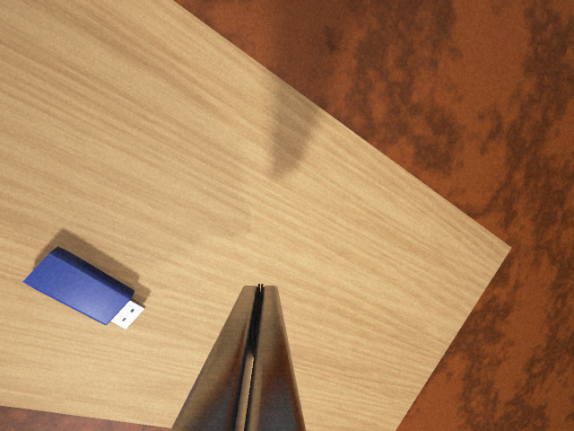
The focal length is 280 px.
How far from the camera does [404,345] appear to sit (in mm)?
218

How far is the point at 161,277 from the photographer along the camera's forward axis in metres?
0.148

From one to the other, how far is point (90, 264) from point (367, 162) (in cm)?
15.9

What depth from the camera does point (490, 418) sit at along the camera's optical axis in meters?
0.284

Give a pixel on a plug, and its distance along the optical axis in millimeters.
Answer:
(84, 288), 130 millimeters

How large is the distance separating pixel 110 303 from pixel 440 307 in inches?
8.94

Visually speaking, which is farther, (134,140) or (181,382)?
(181,382)

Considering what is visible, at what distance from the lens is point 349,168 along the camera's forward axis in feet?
0.540

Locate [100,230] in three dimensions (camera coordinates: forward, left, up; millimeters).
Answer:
(133, 91, -7)

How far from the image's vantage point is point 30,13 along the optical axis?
0.107 m

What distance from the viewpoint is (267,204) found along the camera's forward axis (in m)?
0.155

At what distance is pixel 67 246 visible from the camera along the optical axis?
13.1cm

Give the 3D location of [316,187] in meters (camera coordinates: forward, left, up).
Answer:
(0.161, -0.017, 0.017)

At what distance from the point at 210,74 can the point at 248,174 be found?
2.00 inches

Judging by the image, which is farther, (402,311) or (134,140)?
(402,311)

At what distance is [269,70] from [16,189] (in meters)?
0.126

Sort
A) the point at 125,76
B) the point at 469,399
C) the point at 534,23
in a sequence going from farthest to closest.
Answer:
the point at 469,399
the point at 534,23
the point at 125,76

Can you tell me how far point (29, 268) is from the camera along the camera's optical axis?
0.129m
